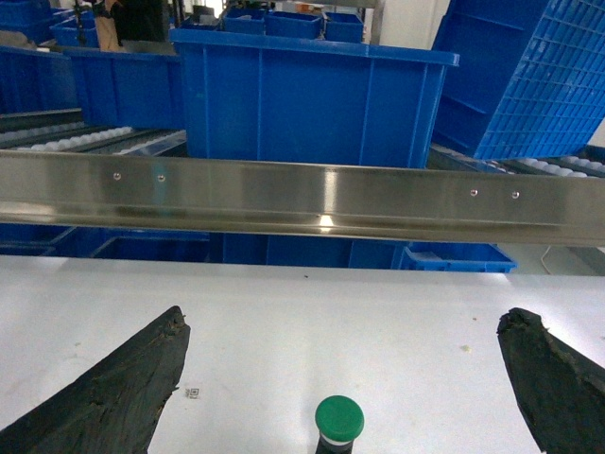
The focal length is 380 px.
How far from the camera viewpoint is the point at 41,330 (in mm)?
458

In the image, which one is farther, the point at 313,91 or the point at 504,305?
the point at 504,305

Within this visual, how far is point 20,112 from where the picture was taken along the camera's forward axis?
3.191 feet

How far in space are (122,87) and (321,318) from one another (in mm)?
806

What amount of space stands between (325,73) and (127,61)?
0.669m

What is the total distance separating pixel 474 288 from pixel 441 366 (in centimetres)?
20.2

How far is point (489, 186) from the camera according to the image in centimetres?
50.7

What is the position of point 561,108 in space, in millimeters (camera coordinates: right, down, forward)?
(505, -247, 741)

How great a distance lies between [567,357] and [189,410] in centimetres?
37.1

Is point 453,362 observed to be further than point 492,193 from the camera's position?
No

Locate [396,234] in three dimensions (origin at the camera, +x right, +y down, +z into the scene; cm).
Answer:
(12.5, 0.2, 53.2)

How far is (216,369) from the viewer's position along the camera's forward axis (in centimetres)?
41.5

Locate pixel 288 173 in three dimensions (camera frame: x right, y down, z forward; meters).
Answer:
(-0.024, -0.076, 0.483)

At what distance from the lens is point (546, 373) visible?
0.081 meters

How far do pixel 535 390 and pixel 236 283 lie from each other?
0.499m

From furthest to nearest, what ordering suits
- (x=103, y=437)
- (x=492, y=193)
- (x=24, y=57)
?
(x=24, y=57) → (x=492, y=193) → (x=103, y=437)

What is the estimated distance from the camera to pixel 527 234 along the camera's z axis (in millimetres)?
547

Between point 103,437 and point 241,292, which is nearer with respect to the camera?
point 103,437

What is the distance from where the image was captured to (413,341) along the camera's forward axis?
0.474 meters

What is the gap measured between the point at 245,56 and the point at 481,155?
449 millimetres

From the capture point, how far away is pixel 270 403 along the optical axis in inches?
15.07

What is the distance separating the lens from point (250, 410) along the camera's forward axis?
0.375 m

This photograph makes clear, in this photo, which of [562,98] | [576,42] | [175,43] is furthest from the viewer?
[562,98]
